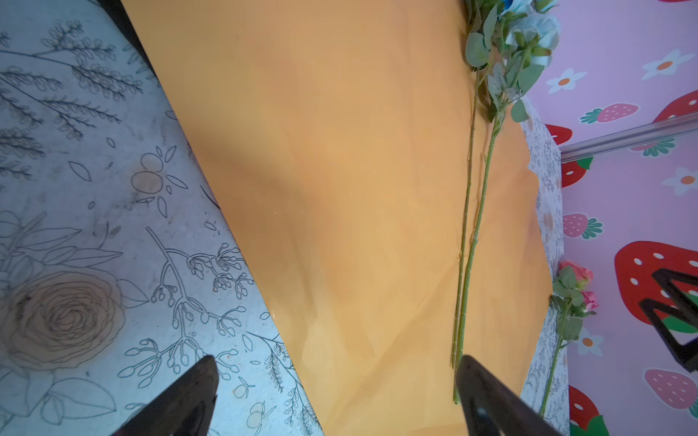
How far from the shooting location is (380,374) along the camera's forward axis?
21.0 cm

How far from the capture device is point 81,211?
10.9 cm

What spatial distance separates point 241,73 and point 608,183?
0.915 metres

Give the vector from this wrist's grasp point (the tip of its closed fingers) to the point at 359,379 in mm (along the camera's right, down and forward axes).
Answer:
(17, 62, 102)

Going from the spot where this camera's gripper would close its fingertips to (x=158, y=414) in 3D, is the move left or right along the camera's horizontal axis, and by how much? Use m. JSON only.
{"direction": "left", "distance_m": 0.048}

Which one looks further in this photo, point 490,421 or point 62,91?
point 62,91

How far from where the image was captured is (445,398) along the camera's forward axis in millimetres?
266

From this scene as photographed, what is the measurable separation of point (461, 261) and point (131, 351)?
31.6 cm

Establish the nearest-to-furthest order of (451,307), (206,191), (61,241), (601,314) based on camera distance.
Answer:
1. (61,241)
2. (206,191)
3. (451,307)
4. (601,314)

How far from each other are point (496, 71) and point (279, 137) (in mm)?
354

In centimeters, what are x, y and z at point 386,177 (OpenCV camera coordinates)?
(4.4, -4.5, 23.1)

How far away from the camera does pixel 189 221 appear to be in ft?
0.442

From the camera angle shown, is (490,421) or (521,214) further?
(521,214)

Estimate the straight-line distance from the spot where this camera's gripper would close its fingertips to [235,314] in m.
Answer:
0.081

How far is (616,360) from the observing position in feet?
1.839

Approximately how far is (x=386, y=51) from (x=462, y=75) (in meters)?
0.165

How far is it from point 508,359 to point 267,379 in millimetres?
393

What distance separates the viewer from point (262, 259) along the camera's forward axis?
15.5cm

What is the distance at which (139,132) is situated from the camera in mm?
124

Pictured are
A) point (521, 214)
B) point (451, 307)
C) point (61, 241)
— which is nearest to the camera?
point (61, 241)

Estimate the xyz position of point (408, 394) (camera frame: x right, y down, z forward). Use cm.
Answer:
(6.5, 14.6, 23.0)

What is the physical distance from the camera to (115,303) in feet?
0.377

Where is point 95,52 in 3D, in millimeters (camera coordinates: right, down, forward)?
(-116, -79, 116)

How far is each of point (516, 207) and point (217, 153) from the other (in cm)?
49.1

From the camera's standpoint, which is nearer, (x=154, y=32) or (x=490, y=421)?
(x=490, y=421)

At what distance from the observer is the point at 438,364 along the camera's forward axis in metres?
0.261

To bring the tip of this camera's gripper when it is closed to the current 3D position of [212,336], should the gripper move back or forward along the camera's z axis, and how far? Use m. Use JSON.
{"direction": "forward", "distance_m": 0.044}
